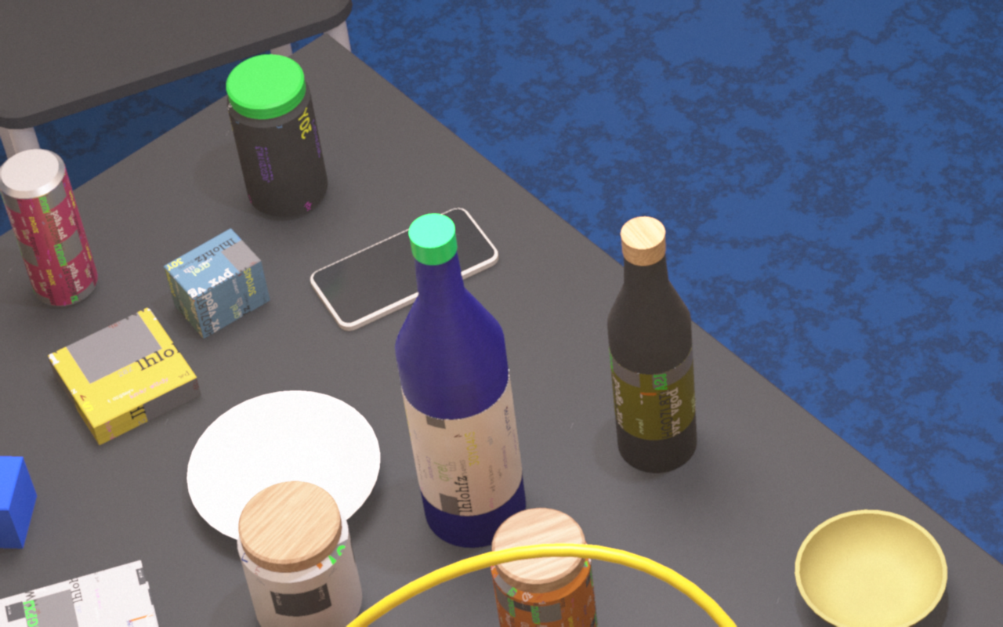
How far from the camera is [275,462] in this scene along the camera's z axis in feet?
6.48

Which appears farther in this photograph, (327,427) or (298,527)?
(327,427)

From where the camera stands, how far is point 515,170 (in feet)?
11.32

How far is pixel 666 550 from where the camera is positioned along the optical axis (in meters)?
1.90

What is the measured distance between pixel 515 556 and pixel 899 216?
174.8 centimetres

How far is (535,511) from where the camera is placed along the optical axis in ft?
5.83

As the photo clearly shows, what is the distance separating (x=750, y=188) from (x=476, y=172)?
1.27 m

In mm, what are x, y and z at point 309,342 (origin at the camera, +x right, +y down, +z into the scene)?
(-152, 23, 2058)

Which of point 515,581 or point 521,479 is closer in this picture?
point 515,581

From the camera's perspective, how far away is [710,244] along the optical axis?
10.932ft

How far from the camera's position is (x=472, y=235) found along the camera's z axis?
2107 millimetres

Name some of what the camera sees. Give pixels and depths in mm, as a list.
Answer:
- plate (282, 453): 1981 mm
- box (217, 283): 2042 mm

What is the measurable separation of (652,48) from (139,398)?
1.70 meters

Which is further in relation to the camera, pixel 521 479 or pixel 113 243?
pixel 113 243

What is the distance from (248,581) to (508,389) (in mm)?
230

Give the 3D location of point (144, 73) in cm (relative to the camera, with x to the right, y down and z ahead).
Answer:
(-40.5, -27.3, 296.1)

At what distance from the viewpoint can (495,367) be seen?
1784 mm

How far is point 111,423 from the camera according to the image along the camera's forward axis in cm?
199.8
